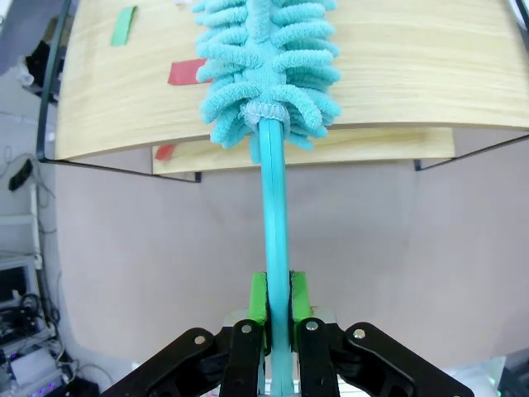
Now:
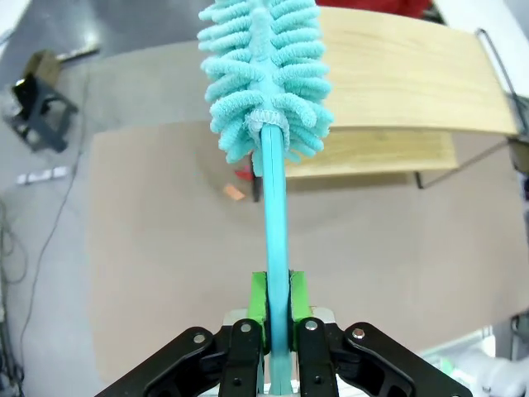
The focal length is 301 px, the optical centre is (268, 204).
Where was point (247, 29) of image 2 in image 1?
moved
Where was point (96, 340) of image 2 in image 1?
[69, 309]
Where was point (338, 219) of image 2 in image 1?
[292, 206]
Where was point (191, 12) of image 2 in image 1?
out of view
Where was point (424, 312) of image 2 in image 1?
[398, 330]
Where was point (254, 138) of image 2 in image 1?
moved
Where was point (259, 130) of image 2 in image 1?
moved
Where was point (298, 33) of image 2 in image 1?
moved
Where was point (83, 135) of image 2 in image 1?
hidden
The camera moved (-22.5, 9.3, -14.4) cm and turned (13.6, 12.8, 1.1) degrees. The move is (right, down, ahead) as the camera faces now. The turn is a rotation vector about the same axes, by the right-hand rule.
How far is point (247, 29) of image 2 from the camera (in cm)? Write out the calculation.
Match in image 1: it moved, so can't triangulate
Depth by eye ≈ 13.9 cm
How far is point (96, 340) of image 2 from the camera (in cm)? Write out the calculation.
Match in image 1: (69, 309)
Lens distortion: too large to triangulate
Depth by eye ≈ 54.7 cm
